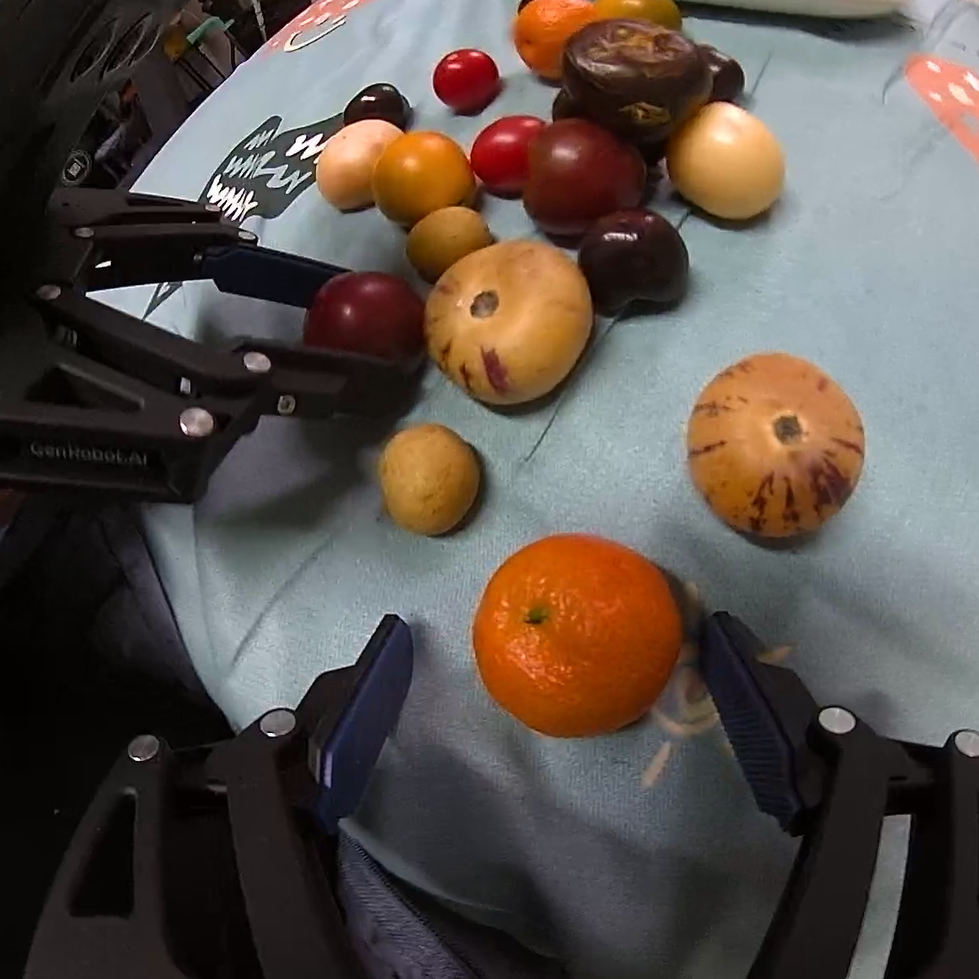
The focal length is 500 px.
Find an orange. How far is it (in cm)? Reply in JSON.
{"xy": [575, 624], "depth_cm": 9.1}
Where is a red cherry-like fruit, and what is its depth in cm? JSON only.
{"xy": [358, 312], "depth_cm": 12.4}
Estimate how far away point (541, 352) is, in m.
0.12
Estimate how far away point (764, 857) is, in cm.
9.6
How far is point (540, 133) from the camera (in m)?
0.13
